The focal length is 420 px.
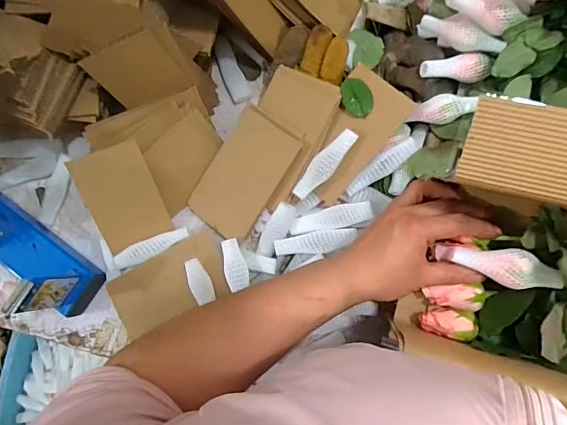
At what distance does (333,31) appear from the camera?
19.38 inches

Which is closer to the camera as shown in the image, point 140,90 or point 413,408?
point 413,408

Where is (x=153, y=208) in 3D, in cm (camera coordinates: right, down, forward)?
(-15.6, -0.5, 50.3)

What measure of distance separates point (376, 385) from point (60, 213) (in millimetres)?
491

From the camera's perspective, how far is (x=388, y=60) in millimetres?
482

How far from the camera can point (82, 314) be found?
1.740 feet

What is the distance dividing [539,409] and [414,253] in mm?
152

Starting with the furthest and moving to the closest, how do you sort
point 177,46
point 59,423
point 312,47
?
point 312,47 > point 177,46 > point 59,423

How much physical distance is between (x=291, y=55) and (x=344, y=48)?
0.064 metres

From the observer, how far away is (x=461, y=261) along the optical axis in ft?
1.153

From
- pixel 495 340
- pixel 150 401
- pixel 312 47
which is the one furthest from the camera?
pixel 312 47

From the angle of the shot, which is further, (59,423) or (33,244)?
(33,244)

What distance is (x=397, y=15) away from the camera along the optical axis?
1.554 ft

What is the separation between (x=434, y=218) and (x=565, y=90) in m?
0.189

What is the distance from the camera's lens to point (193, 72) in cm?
47.2

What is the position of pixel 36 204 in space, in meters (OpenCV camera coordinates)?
(-0.333, -0.011, 0.563)

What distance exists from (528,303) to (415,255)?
9.7cm

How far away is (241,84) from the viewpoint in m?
0.530

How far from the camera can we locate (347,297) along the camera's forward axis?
352 millimetres

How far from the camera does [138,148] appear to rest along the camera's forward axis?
475 mm

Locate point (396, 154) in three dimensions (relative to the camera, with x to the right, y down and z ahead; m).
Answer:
(0.126, -0.064, 0.464)

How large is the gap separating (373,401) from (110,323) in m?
0.428

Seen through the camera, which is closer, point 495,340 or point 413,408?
point 413,408
